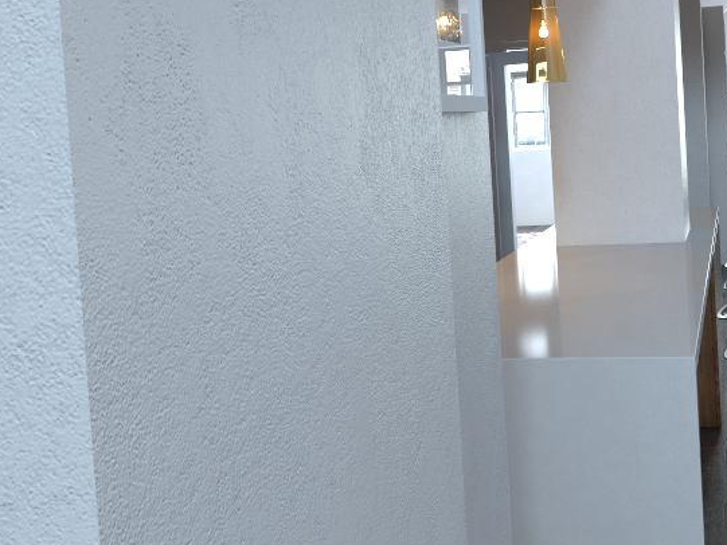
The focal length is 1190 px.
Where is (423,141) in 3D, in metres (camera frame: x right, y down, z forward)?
(0.05, -0.11, 0.96)

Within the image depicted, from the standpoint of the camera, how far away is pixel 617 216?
5.52 metres

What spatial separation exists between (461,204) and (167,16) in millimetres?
1018

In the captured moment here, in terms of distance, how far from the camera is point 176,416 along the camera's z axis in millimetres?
538

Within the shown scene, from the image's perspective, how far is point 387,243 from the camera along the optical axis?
2.81ft

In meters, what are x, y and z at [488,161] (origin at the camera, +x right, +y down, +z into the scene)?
(0.18, -0.16, 1.70)

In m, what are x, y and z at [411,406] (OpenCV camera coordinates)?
(0.04, 0.10, 0.91)

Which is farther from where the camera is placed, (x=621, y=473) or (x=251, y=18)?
(x=621, y=473)

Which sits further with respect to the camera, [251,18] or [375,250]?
[375,250]

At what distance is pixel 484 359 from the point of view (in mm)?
1633

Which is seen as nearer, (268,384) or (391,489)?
(268,384)

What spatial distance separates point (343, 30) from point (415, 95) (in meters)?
0.18

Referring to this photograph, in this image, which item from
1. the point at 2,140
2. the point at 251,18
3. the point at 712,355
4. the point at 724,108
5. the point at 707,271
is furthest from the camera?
the point at 724,108

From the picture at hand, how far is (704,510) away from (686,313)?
116 centimetres

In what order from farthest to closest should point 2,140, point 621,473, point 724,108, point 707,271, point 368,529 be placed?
point 724,108 → point 707,271 → point 621,473 → point 368,529 → point 2,140

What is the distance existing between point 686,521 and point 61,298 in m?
2.75

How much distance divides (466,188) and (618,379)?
5.10 feet

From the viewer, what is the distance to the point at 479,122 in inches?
64.8

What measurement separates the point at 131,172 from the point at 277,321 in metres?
0.17

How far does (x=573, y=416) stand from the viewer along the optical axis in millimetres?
3030

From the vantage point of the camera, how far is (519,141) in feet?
106

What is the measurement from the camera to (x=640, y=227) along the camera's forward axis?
18.0ft

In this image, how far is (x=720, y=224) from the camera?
36.1 ft
